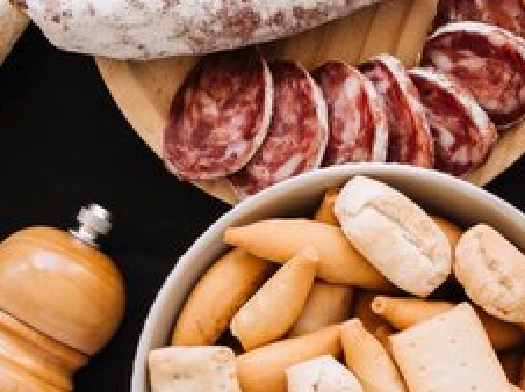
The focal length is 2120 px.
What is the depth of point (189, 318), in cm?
64.6
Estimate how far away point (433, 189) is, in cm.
64.9
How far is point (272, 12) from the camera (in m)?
0.67
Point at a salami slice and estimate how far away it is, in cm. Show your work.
Pixel: (286, 133)
Edges: (256, 193), (307, 73)
Size in the image = √((307 − 256)² + (193 − 73)²) = 130 px
Real size ≈ 4.3 cm
Depth = focal length × real size / size in the image = 2120 × 4.3 / 130 = 70.1 cm
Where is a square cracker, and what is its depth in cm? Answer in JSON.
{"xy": [456, 381], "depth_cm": 62.6}
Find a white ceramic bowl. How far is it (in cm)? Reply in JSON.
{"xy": [300, 207], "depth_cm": 66.1}
